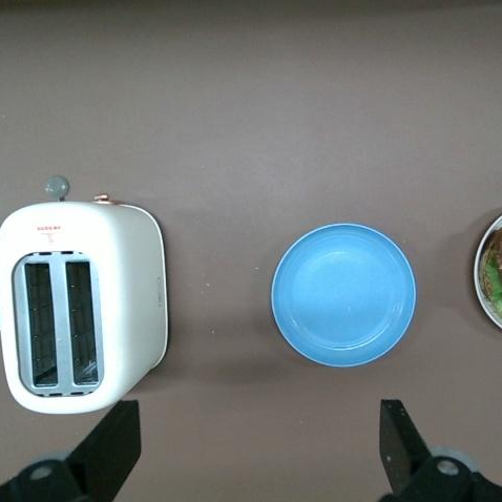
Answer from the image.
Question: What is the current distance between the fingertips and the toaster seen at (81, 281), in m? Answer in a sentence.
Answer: Right now, the toaster seen at (81, 281) is 0.350 metres from the gripper tips.

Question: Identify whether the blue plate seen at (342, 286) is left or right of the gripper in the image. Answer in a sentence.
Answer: To center on the blue plate seen at (342, 286), the arm must translate right.

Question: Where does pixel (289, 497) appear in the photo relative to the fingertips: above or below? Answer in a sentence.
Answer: In the photo, pixel (289, 497) is below the fingertips.

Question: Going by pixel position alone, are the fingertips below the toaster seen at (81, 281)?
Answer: Yes.

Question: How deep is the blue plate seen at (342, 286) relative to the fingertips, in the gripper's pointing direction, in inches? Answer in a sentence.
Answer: The fingertips would draw even with the blue plate seen at (342, 286) after a forward move of 16.3 inches.

